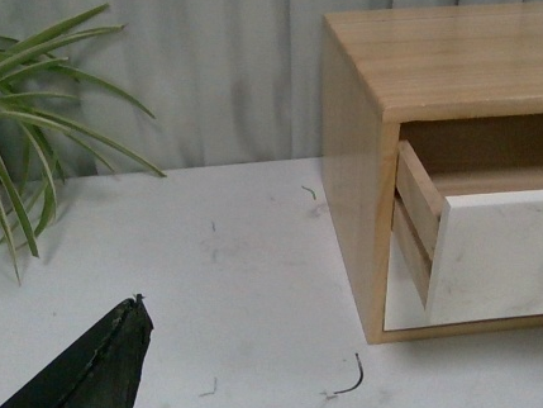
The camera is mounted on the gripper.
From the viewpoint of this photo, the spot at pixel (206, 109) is 61.6 cm away.
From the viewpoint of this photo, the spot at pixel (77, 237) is 54.9 cm away.
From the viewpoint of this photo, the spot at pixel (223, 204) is 59.1 cm away.
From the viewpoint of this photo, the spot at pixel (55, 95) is 57.6 cm away.
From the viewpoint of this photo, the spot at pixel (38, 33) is 53.6 cm away.
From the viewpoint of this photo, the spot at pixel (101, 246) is 53.5 cm away.
